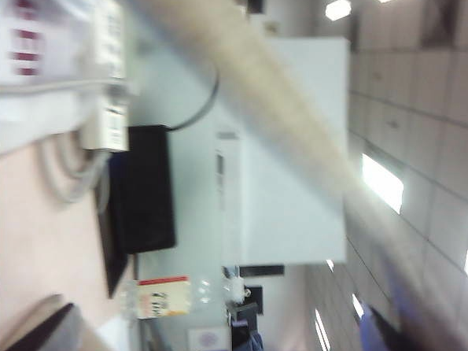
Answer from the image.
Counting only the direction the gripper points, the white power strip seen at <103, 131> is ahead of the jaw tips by 32.7cm.
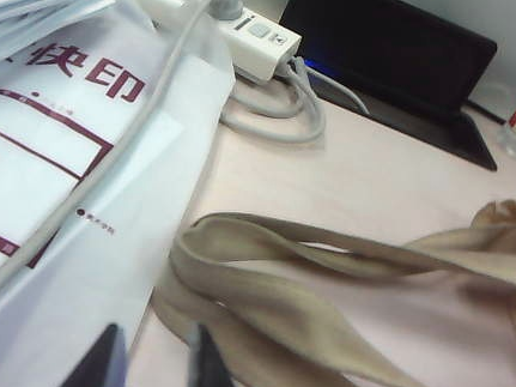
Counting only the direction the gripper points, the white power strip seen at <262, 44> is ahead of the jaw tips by 37.7cm.
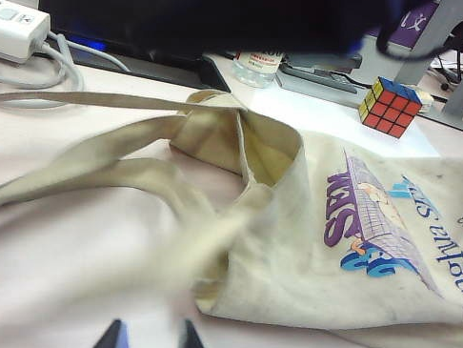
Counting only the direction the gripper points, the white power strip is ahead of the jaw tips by 35.7cm.
